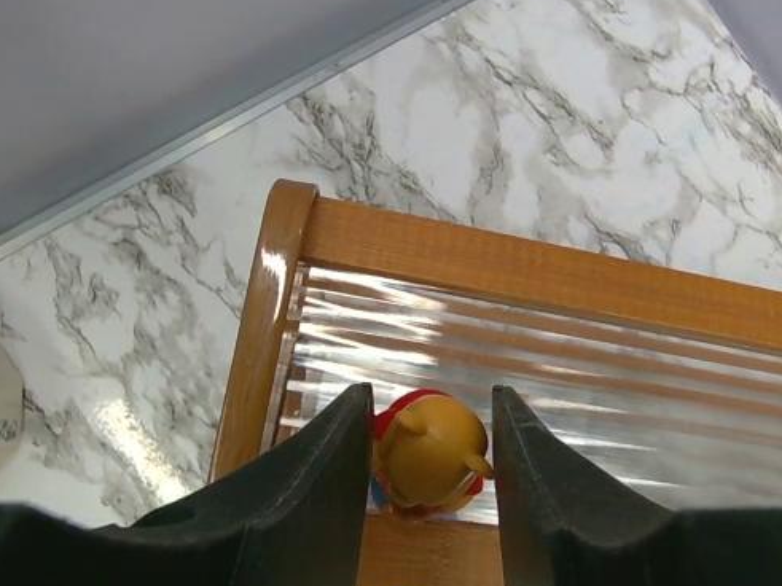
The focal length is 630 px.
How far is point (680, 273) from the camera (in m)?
0.20
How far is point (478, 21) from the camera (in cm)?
51.4
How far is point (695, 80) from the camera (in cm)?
54.4
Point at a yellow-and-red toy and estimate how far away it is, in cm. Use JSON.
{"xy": [429, 467], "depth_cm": 13.2}
